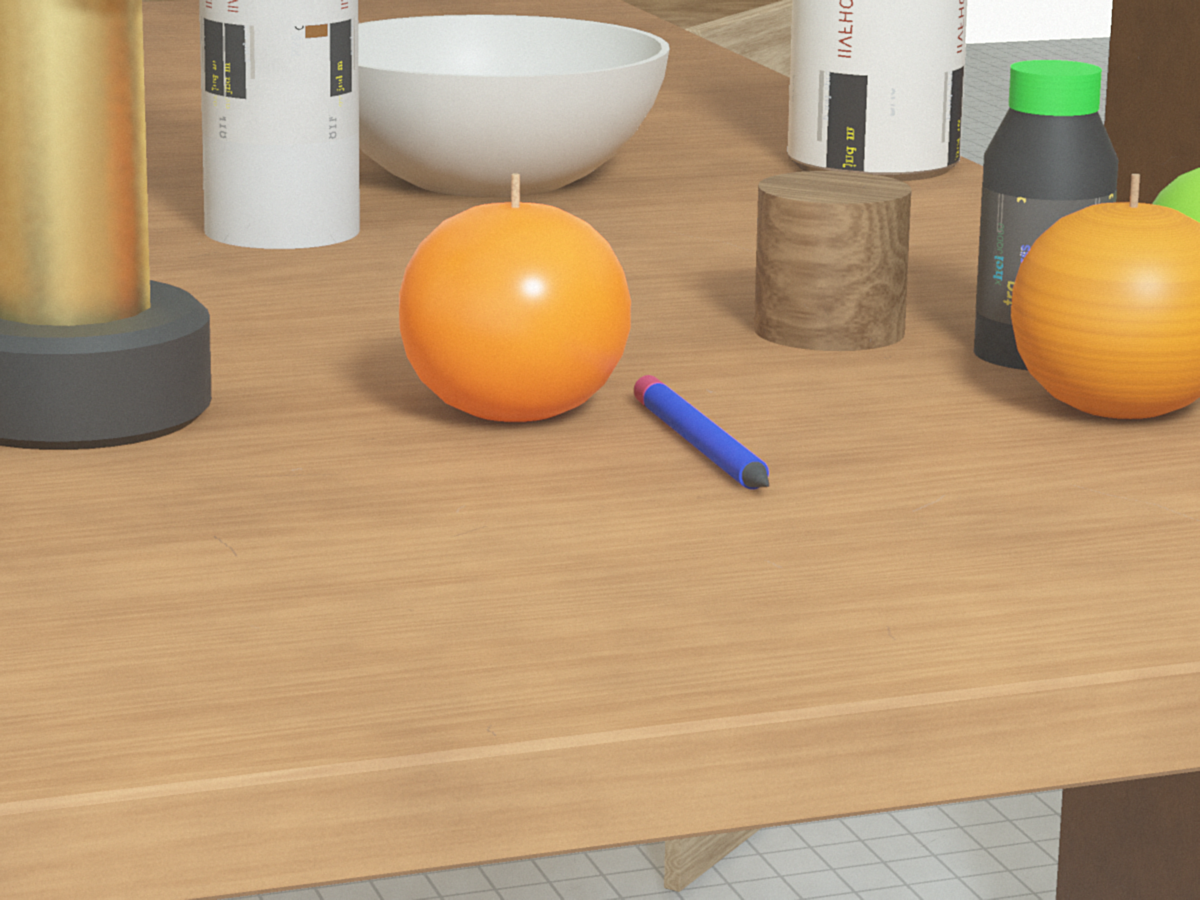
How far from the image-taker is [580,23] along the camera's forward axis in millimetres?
1365

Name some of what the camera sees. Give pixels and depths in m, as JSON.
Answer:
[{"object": "cylinder", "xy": [832, 260], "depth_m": 1.062}]

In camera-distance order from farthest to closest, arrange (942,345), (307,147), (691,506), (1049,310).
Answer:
(307,147), (942,345), (1049,310), (691,506)

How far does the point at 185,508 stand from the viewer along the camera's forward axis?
2.948 feet

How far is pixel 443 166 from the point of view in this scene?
1.267 m

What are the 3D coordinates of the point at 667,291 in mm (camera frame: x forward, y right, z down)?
(1147, 24, -57)

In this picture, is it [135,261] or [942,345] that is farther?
[942,345]

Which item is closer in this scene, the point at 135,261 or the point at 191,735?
the point at 191,735

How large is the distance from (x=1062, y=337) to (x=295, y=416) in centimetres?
23.9

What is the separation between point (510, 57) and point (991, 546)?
0.556 metres

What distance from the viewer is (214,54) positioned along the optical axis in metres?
1.190

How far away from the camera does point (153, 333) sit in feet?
3.121

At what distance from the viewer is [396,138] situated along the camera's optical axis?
1263 millimetres

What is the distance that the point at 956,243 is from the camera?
1.226 m

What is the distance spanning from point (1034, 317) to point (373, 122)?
37.4cm

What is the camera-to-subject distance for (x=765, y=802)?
761mm

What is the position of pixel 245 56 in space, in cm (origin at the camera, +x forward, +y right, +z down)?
(118.1, -13.2, -14.7)

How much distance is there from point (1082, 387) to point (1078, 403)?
0.010m
